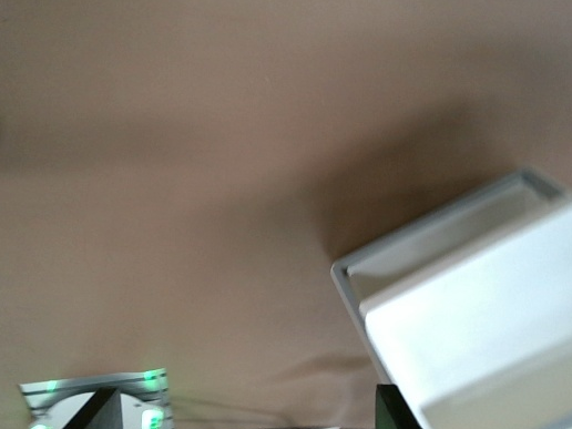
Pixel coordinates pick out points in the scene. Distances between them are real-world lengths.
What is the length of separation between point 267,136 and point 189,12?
0.450 ft

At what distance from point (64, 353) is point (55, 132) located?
319mm

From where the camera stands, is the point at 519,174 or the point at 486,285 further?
the point at 519,174

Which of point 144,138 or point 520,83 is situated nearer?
point 144,138

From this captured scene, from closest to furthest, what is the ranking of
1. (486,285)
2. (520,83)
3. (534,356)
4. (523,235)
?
(523,235)
(486,285)
(534,356)
(520,83)

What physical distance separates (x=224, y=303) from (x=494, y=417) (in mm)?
340

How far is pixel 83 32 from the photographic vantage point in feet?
1.180

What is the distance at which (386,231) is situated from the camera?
22.03 inches

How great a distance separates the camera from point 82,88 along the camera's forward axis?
0.384m

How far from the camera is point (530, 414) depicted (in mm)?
353

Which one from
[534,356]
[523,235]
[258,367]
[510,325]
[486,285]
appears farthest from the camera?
[258,367]

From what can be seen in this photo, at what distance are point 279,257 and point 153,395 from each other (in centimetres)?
31.9

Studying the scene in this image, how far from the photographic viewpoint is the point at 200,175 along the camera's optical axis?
45.8 centimetres

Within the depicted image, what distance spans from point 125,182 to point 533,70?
452 mm

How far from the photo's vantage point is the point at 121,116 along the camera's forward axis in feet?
1.330

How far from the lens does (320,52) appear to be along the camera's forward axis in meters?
0.413

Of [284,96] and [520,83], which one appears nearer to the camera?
[284,96]

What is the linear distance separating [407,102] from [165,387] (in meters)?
0.531

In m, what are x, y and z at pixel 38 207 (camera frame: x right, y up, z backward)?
(-0.257, 0.007, -0.438)

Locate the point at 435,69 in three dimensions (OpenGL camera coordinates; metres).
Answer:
(0.152, 0.148, -0.447)

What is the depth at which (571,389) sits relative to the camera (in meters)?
0.356

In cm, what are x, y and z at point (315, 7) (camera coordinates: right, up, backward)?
(2.6, 18.4, -38.9)

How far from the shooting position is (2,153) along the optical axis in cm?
39.9
